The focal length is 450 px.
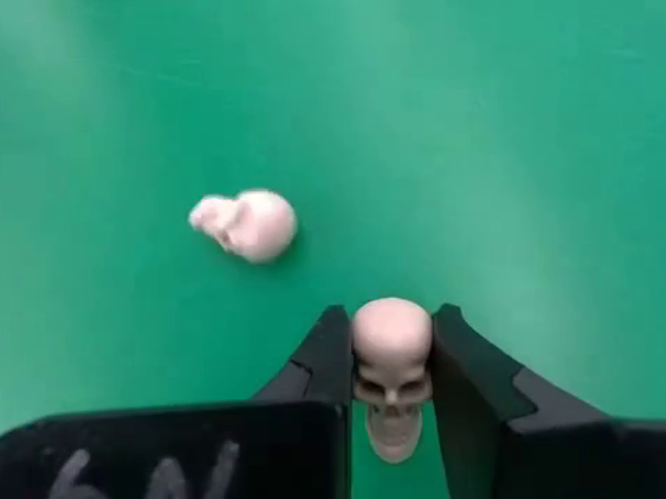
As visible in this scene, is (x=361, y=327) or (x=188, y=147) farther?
(x=188, y=147)

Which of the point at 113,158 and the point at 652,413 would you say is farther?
the point at 113,158

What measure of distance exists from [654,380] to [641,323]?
0.02 metres

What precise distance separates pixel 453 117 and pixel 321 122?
4.8 cm

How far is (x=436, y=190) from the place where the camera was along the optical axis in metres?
0.15

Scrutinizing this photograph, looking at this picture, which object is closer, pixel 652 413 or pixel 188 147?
pixel 652 413

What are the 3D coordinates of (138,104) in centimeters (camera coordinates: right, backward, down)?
(-7.9, -18.8, -5.9)

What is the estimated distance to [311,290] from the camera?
146mm

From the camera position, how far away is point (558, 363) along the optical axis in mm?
126

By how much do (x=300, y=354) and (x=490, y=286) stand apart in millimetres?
80

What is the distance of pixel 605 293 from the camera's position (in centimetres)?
12.9

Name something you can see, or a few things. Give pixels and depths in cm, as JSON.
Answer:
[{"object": "cream-beige skull figurine", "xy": [391, 373], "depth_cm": 9.0}]

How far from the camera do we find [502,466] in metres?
0.06

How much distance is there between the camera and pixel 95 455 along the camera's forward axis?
36mm

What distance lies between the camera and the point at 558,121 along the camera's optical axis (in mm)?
150

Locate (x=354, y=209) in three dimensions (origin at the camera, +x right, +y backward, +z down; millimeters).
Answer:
(8, -154, -14)

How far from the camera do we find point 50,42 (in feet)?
0.69

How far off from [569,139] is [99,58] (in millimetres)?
195
